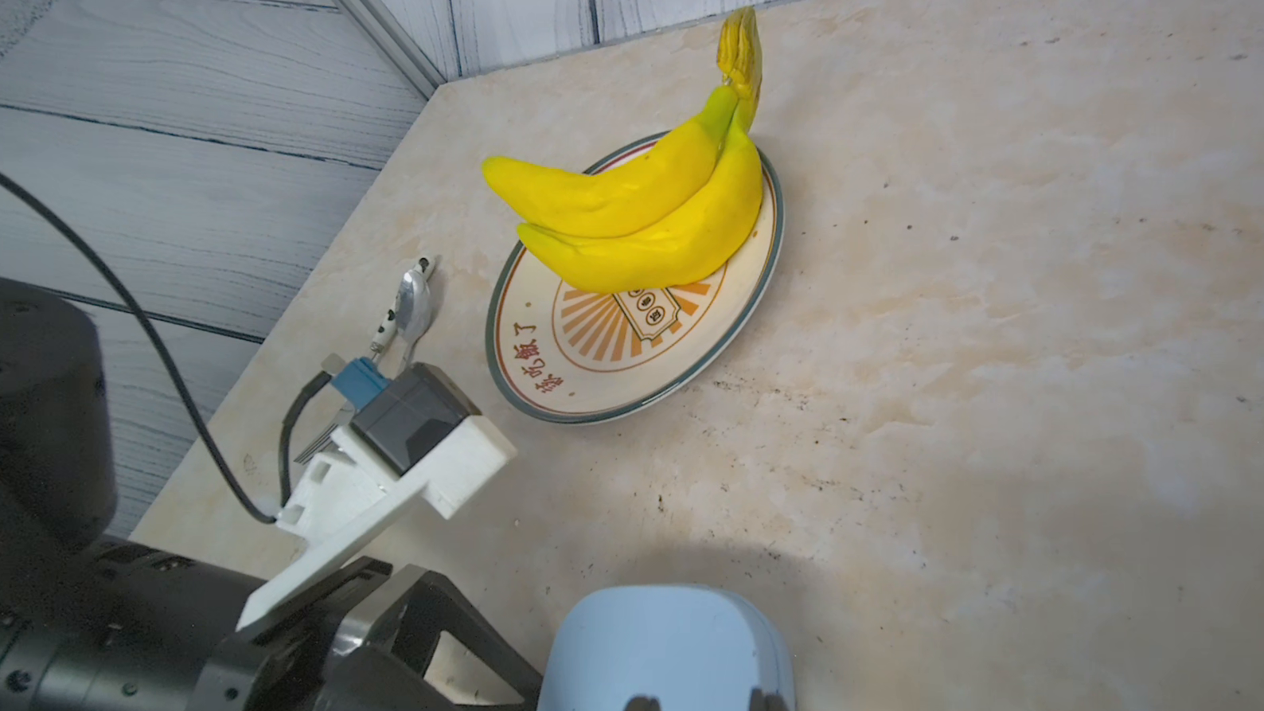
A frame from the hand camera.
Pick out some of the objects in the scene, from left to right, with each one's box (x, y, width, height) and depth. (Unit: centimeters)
metal spoon: [396, 268, 37, 106]; 40.8 cm
yellow banana: [482, 85, 260, 152]; 26.6 cm
round plate: [486, 134, 297, 290]; 32.3 cm
yellow banana: [518, 115, 245, 179]; 27.0 cm

